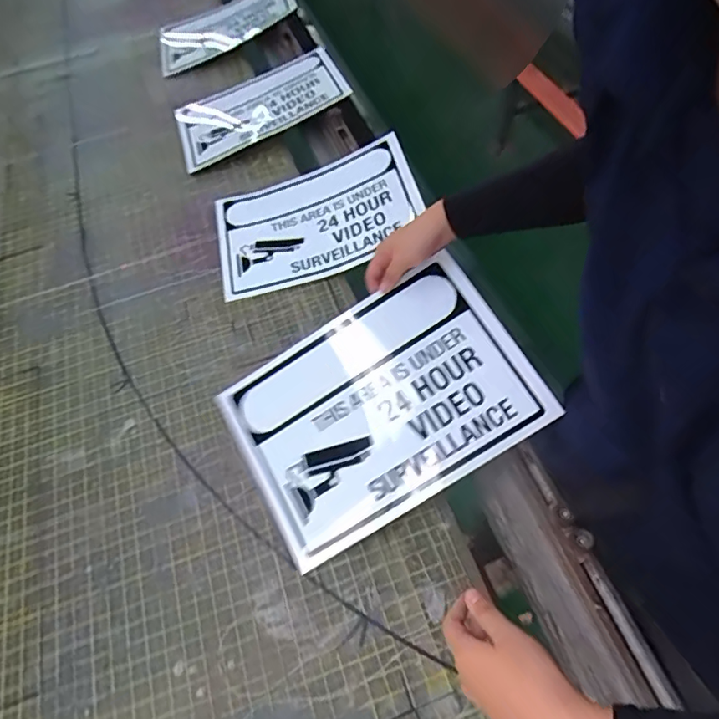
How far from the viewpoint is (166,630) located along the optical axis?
58.8 cm

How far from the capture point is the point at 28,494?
692mm

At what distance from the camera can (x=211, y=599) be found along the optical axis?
1.970 ft

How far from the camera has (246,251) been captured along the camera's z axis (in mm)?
898

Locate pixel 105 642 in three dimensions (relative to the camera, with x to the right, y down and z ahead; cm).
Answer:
(-28.5, 31.7, 58.6)

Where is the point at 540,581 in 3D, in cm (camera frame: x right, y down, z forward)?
(20.1, 24.6, 57.9)

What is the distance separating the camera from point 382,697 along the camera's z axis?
0.537m

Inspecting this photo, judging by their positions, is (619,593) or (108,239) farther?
(108,239)

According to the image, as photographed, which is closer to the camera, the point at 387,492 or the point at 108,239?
the point at 387,492

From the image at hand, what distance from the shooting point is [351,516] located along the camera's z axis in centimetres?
62.1

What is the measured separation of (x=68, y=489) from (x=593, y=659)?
654 millimetres

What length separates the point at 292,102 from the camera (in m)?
1.026

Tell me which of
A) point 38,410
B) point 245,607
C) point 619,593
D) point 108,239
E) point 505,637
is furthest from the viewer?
point 108,239

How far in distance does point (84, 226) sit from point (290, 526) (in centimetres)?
70.7

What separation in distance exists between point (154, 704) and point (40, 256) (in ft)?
2.465

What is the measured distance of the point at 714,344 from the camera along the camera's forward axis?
20.7 centimetres

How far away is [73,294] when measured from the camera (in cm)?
88.7

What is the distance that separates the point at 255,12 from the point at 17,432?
0.999 meters

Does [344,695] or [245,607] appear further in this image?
[245,607]

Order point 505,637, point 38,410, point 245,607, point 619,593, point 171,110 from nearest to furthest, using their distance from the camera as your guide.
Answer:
point 505,637 < point 619,593 < point 245,607 < point 38,410 < point 171,110

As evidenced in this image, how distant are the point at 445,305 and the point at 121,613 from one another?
524mm

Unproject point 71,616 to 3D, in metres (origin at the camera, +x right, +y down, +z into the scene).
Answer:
(-0.334, 0.298, 0.605)

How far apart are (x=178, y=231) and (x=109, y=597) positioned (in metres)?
0.602
